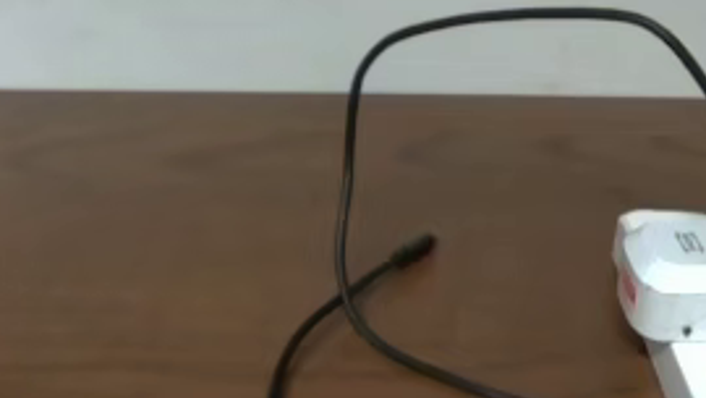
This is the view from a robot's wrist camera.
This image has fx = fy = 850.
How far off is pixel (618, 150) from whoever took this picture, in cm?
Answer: The depth is 52.4 cm.
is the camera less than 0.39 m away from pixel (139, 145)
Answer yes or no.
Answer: no
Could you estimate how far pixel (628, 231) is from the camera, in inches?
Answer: The camera is 14.3 in from pixel (628, 231).
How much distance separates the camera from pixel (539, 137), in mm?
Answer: 547 mm.
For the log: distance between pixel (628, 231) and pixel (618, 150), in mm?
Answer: Straight line: 173 mm.
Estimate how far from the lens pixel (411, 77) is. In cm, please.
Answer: The camera is 60.8 cm from pixel (411, 77).
